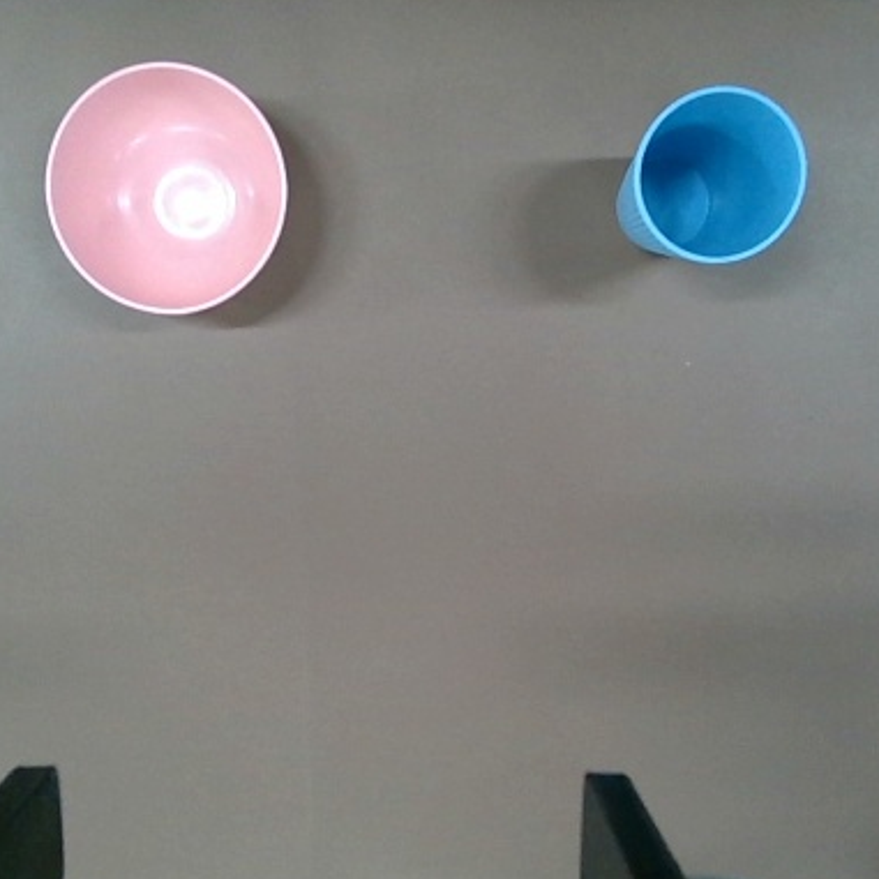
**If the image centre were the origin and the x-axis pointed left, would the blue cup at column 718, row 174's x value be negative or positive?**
Negative.

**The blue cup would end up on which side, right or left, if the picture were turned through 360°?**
Right.

